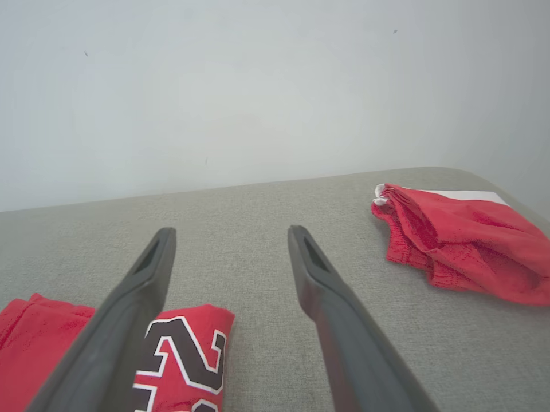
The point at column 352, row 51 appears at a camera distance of 0.559 m.
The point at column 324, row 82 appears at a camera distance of 0.579 m.
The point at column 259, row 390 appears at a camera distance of 0.198 m.
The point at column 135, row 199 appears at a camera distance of 0.478 m.
